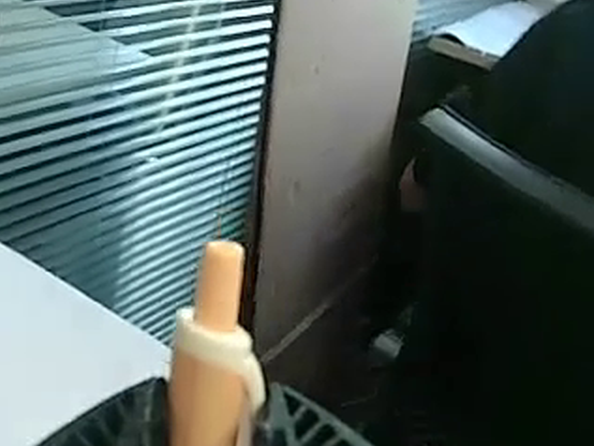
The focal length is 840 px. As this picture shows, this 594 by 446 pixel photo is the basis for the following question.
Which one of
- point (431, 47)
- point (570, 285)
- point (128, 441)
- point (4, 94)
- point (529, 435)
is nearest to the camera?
point (128, 441)

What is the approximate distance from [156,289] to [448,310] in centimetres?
67.1

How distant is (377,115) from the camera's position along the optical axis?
151.2 cm

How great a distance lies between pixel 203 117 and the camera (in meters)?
1.264

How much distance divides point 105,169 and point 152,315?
11.61 inches

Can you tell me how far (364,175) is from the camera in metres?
1.541

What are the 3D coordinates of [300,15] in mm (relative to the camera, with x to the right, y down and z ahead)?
(4, -284, 1186)

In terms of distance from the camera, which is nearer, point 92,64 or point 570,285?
point 570,285

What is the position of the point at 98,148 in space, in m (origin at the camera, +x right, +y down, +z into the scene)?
(-0.261, -0.097, 1.102)

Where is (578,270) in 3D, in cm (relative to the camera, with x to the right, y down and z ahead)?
(18.9, 3.3, 58.4)

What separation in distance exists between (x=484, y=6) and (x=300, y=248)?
0.811m

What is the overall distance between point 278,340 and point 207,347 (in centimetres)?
131.7

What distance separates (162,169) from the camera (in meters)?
1.225

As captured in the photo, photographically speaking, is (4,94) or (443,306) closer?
(443,306)

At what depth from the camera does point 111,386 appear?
0.586m

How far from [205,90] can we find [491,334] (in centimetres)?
68.0

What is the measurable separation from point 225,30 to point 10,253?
0.625m

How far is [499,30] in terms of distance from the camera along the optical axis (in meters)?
1.778

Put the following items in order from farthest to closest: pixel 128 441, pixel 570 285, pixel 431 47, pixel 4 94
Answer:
pixel 431 47 > pixel 4 94 > pixel 570 285 > pixel 128 441

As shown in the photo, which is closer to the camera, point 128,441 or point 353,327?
point 128,441

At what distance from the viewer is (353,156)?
1478 mm

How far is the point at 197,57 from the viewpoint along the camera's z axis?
1205 millimetres

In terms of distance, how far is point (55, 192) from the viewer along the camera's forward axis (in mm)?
1058
